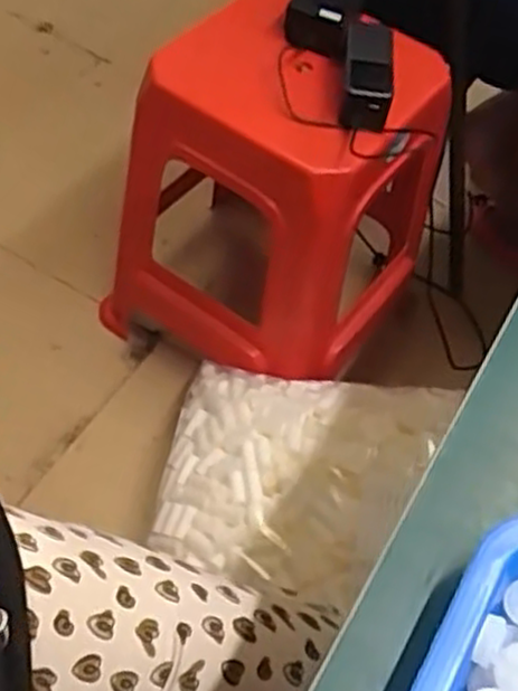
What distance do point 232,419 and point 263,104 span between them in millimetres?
385

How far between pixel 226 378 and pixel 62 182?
3.163 ft

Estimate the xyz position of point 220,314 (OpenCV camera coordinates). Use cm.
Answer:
(-5.3, -4.3, 114.6)

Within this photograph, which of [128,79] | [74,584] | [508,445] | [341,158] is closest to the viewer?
[508,445]

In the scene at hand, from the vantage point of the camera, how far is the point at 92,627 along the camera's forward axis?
0.505m

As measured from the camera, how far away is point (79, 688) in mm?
492

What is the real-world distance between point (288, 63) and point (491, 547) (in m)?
0.809

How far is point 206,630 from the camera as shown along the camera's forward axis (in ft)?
1.804

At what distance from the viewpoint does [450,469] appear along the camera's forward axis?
1.344ft

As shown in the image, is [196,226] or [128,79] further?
[128,79]

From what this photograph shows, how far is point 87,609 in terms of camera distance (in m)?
0.509

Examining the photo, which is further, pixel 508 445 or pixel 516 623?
pixel 508 445

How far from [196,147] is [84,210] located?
2.935ft

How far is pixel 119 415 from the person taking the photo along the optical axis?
4.129ft

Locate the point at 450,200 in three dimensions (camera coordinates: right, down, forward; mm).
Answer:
(376, -285, 1628)

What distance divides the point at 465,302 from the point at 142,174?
66.6 centimetres

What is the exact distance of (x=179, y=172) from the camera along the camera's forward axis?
4.326 feet

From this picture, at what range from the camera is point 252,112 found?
3.110 ft

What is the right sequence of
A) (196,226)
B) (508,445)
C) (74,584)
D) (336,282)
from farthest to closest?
(196,226) > (336,282) > (74,584) > (508,445)

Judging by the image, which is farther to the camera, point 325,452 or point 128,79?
point 128,79

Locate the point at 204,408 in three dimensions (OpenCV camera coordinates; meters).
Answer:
(-0.072, 0.083, 1.078)

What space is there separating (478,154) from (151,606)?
119.0 cm

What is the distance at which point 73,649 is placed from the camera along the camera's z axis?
49.4 centimetres
